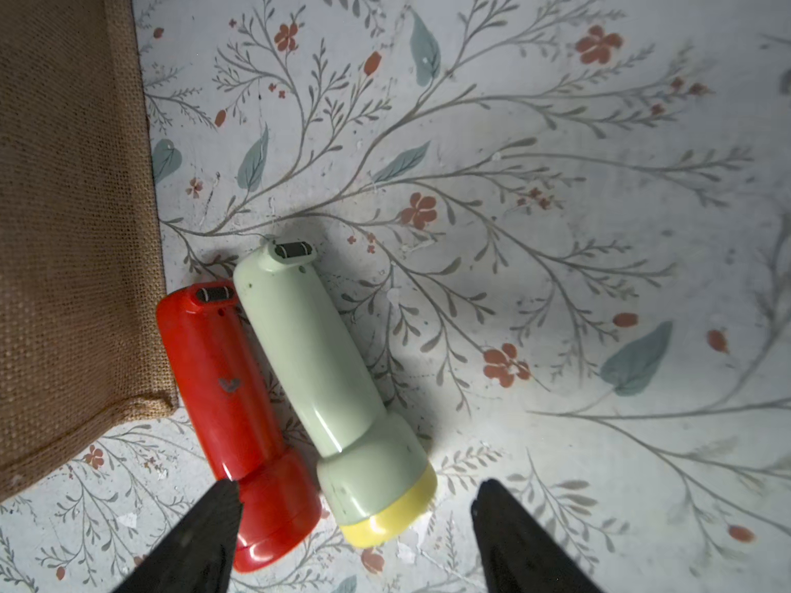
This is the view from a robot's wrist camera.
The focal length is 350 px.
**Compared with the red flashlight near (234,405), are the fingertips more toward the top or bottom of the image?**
bottom

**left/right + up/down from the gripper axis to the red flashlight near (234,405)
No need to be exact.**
left: 0.06 metres; down: 0.02 metres

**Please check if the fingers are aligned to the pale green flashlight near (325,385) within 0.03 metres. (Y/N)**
Y

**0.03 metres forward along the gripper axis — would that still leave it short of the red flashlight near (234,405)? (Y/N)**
Y

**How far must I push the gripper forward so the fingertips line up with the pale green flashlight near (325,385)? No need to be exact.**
0.05 metres

